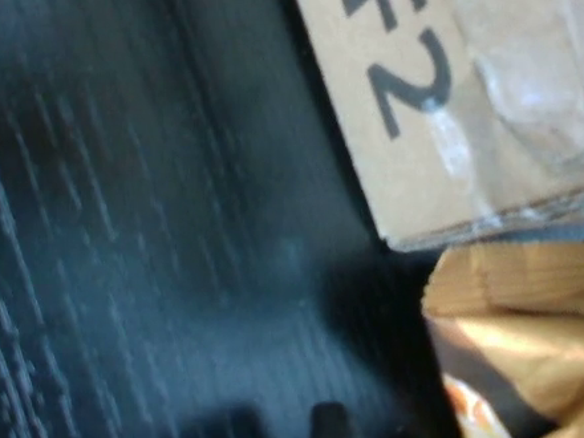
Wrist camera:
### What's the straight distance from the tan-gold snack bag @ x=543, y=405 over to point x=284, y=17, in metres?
About 0.083 metres

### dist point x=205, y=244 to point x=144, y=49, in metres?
About 0.034 metres

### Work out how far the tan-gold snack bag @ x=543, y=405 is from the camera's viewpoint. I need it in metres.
About 0.144 metres

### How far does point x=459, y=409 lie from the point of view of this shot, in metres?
About 0.146 metres

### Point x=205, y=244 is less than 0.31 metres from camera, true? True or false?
True

